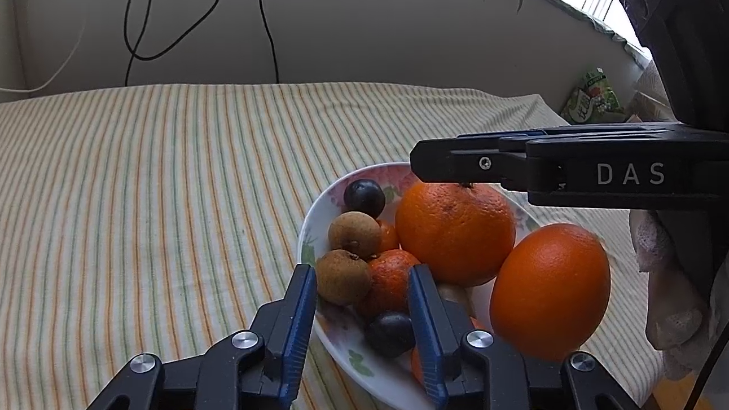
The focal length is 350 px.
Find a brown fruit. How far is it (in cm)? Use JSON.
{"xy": [342, 274], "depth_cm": 14.7}
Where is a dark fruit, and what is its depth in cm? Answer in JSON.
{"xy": [364, 195], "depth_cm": 19.5}
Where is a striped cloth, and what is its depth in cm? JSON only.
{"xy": [91, 229], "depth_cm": 16.7}
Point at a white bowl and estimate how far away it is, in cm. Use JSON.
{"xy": [386, 379], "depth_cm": 13.0}
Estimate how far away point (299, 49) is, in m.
0.464
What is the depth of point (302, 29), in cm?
44.3
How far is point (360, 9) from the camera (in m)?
0.453
